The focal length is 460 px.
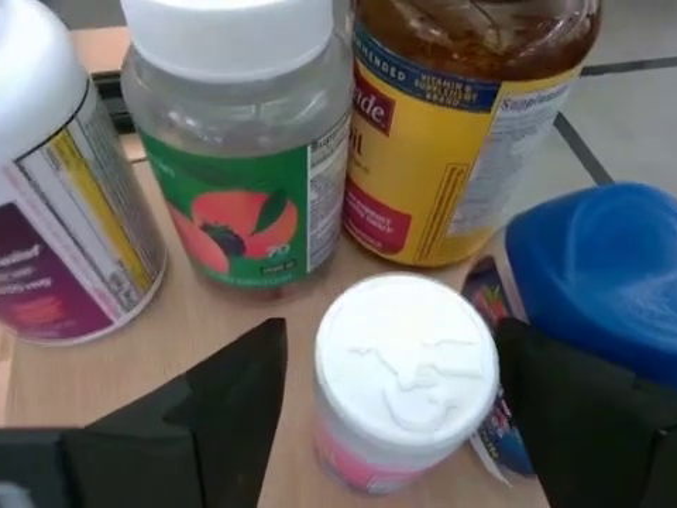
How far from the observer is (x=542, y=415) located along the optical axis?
84mm

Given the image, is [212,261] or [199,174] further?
[212,261]

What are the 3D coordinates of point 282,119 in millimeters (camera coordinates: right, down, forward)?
(-13, -33, 111)

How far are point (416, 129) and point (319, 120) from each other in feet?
0.096

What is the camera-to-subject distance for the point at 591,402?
0.227 ft

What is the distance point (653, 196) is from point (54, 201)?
0.140 m

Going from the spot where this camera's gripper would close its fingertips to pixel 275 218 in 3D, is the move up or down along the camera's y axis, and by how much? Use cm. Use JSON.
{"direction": "up", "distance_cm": 2.9}

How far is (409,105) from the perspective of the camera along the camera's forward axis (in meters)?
0.123

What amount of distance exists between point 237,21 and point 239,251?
0.069 meters

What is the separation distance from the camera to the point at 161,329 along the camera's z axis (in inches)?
6.78

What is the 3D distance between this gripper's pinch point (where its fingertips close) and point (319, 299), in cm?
7.7

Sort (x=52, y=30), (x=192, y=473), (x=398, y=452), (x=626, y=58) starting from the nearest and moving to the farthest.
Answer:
(x=192, y=473)
(x=398, y=452)
(x=52, y=30)
(x=626, y=58)

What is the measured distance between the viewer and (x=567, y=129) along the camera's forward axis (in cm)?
169.2

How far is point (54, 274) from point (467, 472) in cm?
14.2

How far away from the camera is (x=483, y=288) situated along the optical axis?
4.81 inches

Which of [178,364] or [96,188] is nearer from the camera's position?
[96,188]

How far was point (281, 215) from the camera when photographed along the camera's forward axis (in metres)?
0.132

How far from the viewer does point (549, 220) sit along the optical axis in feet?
0.328

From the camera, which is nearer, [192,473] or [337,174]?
[192,473]

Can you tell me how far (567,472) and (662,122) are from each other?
2150 millimetres

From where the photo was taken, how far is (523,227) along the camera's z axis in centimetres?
10.7

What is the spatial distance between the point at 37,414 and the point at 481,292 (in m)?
0.150

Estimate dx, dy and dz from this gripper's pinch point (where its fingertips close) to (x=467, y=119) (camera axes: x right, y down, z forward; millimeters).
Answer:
(22, -55, 12)

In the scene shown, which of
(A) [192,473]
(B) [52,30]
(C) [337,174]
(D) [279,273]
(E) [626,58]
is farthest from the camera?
(E) [626,58]

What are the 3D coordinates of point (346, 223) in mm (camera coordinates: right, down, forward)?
(3, -12, 187)

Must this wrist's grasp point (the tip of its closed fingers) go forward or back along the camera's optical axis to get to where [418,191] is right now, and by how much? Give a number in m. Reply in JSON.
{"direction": "forward", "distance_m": 0.037}

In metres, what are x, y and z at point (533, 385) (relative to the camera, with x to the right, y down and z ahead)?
(0.037, 0.025, 0.086)
